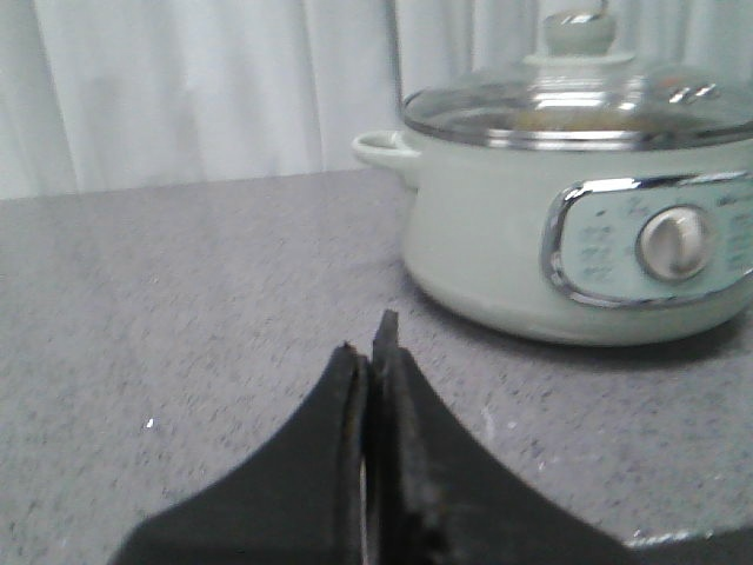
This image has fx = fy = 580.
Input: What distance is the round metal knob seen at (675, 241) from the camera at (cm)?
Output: 29.7
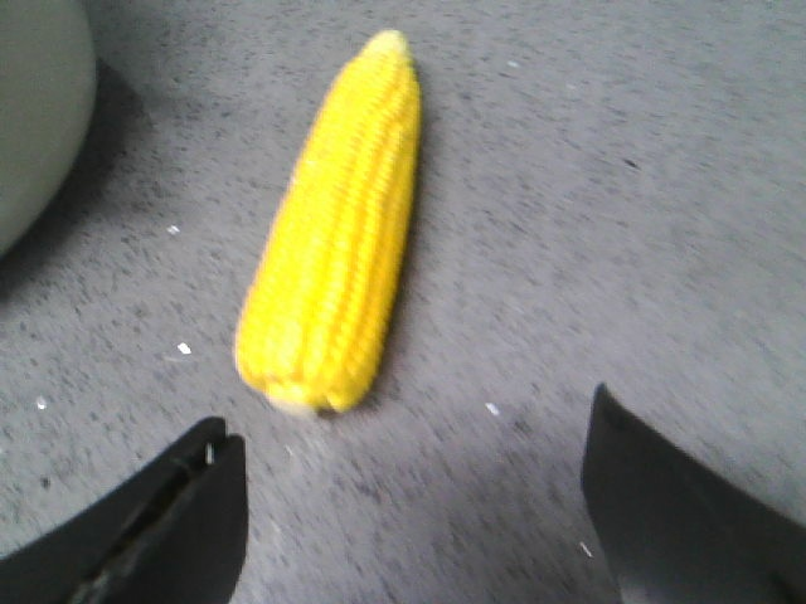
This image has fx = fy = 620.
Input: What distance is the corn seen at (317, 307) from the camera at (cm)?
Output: 21.3
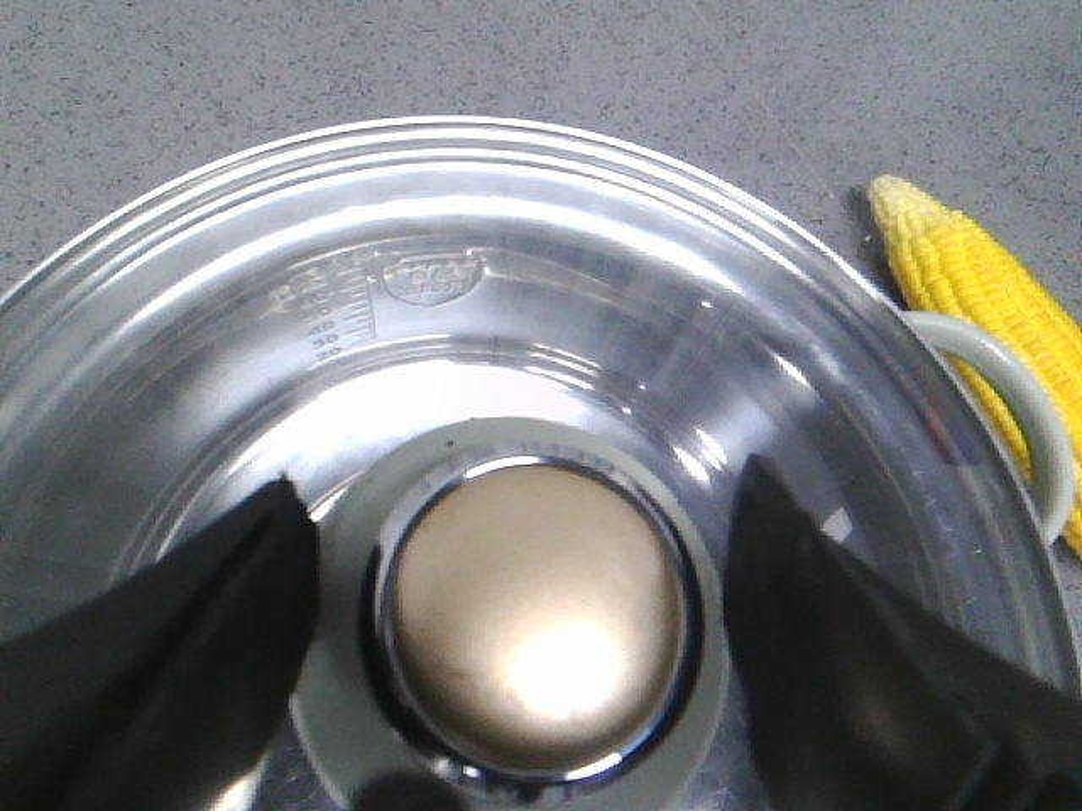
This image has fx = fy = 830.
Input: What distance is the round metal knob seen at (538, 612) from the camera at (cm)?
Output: 10.6
